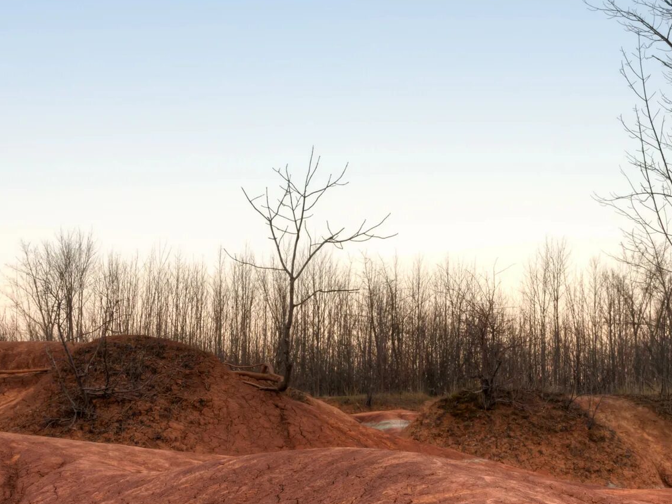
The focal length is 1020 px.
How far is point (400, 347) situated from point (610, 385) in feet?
23.4

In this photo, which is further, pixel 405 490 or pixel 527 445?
pixel 527 445

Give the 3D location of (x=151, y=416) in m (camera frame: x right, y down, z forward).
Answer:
(-2.88, 2.58, 15.83)

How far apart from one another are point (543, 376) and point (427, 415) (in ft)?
32.3

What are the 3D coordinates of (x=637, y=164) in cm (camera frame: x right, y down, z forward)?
(579, -166, 1959)

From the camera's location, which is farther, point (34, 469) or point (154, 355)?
point (154, 355)

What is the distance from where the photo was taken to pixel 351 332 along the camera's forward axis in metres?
34.3

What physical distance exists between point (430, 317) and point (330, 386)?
4074 mm

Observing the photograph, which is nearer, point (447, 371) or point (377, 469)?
point (377, 469)

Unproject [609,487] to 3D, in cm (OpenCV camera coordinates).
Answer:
(442, 382, 1655)

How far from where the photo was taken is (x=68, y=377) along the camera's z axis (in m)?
16.7

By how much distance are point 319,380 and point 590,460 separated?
1532cm

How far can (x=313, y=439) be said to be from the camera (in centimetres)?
1664

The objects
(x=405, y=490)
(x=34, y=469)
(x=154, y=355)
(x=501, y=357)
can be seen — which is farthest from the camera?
(x=501, y=357)

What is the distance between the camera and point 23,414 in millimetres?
16250

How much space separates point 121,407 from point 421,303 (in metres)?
19.2

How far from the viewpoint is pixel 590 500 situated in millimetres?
6699

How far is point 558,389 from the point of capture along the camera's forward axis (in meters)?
25.8

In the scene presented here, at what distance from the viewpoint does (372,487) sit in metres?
5.93

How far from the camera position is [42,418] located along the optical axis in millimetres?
16038

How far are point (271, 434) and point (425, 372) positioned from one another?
17.1m

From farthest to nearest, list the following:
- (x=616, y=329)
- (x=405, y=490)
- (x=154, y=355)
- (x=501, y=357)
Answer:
(x=616, y=329) → (x=501, y=357) → (x=154, y=355) → (x=405, y=490)

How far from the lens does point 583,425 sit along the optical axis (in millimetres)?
20685
